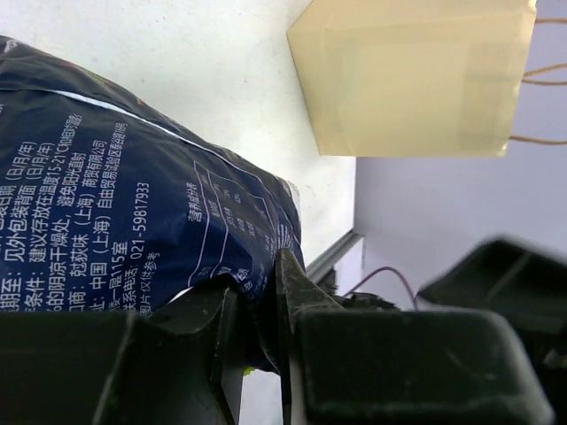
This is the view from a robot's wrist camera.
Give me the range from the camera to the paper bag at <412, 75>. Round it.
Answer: 40cm
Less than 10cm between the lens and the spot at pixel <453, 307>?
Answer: Nope
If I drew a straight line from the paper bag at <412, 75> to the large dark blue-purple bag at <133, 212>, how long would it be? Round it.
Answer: 40cm
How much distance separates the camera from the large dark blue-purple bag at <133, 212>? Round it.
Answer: 10cm
